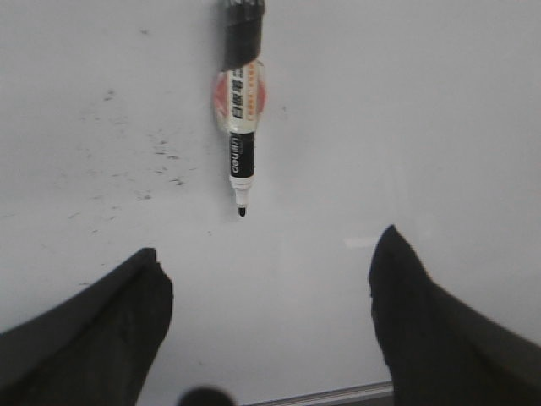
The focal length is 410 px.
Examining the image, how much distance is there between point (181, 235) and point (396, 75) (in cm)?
17.4

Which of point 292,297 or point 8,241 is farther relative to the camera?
point 292,297

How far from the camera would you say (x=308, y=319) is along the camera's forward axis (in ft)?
1.092

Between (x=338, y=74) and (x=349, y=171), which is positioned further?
(x=349, y=171)

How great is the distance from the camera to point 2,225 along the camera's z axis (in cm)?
26.7

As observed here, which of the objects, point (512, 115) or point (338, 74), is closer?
point (338, 74)

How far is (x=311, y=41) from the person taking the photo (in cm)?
24.1

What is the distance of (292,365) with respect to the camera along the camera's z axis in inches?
13.93

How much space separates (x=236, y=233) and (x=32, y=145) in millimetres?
137

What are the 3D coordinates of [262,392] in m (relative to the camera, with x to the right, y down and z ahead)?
(-0.008, 0.182, 0.363)

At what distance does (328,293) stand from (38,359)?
277 mm

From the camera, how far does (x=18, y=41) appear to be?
22.2cm

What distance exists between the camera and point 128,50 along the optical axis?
231 millimetres

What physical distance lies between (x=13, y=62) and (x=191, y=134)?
101 millimetres

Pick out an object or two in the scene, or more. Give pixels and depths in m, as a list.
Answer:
- whiteboard [406,127]: 0.270 m

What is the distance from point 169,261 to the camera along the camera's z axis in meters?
0.294

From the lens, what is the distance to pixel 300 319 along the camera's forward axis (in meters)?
0.332

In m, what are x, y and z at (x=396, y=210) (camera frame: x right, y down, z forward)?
(0.090, 0.019, 0.298)
